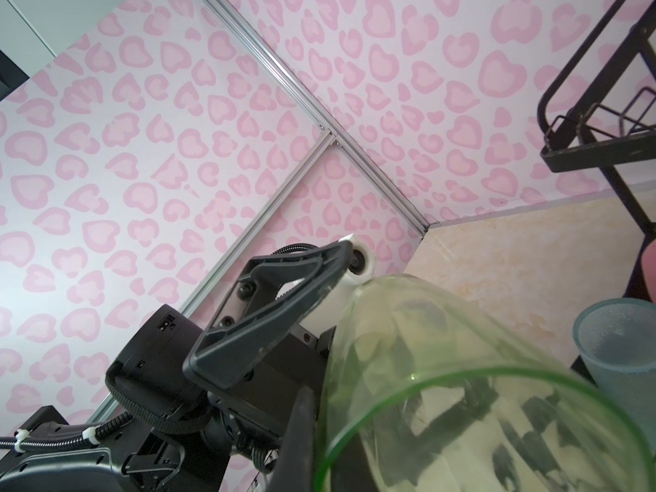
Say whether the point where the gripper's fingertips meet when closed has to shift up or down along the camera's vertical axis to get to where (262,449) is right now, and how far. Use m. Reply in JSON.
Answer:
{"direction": "down", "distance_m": 0.069}

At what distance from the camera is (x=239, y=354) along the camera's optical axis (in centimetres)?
11.5

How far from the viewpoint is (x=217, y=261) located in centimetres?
68.3

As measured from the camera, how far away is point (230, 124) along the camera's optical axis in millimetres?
709

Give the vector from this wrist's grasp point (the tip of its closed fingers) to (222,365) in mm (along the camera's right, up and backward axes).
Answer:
(-42, 3, -22)

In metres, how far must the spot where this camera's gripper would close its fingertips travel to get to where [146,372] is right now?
0.143

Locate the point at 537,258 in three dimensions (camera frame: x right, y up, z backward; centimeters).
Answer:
(35.5, -1.9, -47.7)

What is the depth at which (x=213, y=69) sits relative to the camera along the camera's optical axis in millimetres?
699

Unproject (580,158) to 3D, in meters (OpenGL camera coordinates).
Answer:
(0.181, 0.059, -0.204)

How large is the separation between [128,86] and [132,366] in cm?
71.1

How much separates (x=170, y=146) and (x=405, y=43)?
559 mm

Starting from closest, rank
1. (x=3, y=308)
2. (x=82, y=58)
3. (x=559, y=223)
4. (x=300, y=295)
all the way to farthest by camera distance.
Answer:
(x=300, y=295) < (x=559, y=223) < (x=3, y=308) < (x=82, y=58)

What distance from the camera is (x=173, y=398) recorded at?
181 mm

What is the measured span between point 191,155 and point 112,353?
1.525 ft

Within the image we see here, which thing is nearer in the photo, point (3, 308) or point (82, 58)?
point (3, 308)

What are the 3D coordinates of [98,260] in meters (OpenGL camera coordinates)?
(-0.514, -0.031, -0.597)

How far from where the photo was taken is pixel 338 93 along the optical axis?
0.703 metres

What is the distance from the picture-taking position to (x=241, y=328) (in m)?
0.115

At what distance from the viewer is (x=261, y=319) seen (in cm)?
11.2

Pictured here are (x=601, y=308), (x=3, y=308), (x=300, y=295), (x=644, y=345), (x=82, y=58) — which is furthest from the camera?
(x=82, y=58)

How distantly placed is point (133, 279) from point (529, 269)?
802 mm

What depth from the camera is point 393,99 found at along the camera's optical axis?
618 mm

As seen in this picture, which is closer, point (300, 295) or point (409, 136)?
point (300, 295)

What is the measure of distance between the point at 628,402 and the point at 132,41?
0.985 metres

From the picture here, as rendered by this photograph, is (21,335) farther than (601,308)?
Yes

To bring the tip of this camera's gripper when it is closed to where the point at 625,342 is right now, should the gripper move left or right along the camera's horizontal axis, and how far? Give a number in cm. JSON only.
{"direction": "right", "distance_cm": 21.9}

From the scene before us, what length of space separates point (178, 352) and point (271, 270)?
0.100 metres
